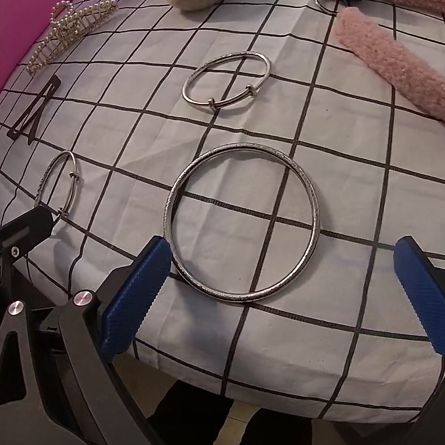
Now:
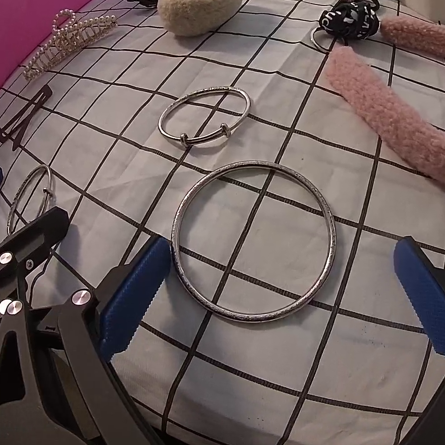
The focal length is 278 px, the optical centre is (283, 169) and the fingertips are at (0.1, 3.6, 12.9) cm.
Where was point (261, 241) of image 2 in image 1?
[301, 187]
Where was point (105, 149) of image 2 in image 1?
[130, 124]
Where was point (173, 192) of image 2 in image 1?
[209, 154]
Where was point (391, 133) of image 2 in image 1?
[404, 82]
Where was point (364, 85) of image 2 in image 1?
[375, 41]
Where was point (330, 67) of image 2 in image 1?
[339, 27]
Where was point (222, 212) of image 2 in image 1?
[259, 167]
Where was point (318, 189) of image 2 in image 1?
[345, 136]
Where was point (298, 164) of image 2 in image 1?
[324, 115]
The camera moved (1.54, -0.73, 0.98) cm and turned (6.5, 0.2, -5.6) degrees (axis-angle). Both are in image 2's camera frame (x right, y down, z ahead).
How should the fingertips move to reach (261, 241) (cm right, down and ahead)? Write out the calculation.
In image 1: (301, 187)
Lens distortion: small
Without the rotation = (301, 187) rotated by (-6.5, -0.2, 5.6) degrees = (297, 221)
Parallax in x = 297 - 261 = 36 px
Pixels from centre = 297 - 283 = 14 px
Depth = (focal length * move right - pixels from centre * move ahead) / parallax = (278 * 1.54 - 14 * 0.98) / 36 = (428.12 - 13.72) / 36 = 414.4 / 36 = 11.5 cm
Right of the camera = (x - centre x) * depth / focal length = (261 - 283) * 11.5 / 278 = -0.9 cm
Down from the camera = (y - centre y) * depth / focal length = (241 - 169) * 11.5 / 278 = 3.0 cm
Offset = (right, down, depth) - fingertips = (-0.9, 3.0, 11.5) - (0.1, 3.6, 12.9) = (-1.0, -0.6, -1.4) cm
Between the fingers? yes
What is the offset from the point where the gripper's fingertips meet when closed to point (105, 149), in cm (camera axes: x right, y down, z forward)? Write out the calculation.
In image 1: (130, 124)
Lens distortion: too large to triangulate
Depth: about 14.0 cm
Right of the camera: about -10.6 cm
Down from the camera: about -1.2 cm
Offset = (right, down, depth) - fingertips = (-10.6, -1.2, 14.0) - (0.1, 3.6, 12.9) = (-10.7, -4.8, 1.1) cm
Between the fingers? no
